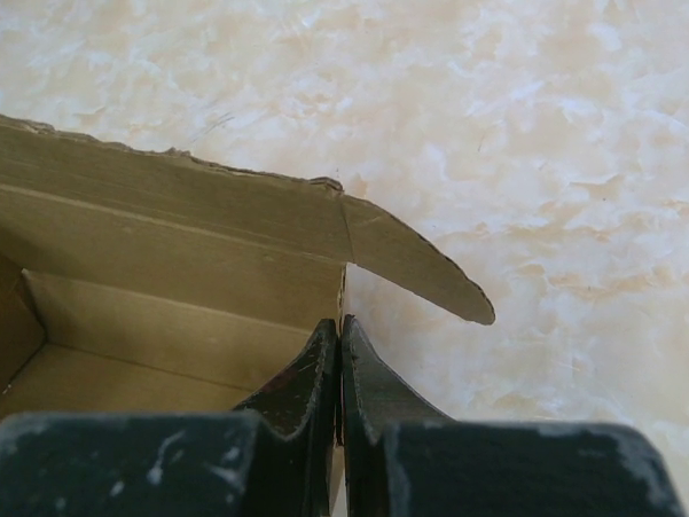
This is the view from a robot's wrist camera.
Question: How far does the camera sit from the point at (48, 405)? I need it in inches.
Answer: 9.3 in

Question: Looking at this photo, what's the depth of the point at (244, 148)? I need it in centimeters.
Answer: 30.1 cm

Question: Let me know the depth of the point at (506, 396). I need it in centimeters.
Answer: 22.1 cm

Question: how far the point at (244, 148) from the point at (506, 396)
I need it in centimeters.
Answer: 21.9 cm

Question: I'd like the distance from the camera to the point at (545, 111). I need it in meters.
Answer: 0.270 m

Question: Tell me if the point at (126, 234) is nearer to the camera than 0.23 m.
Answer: yes

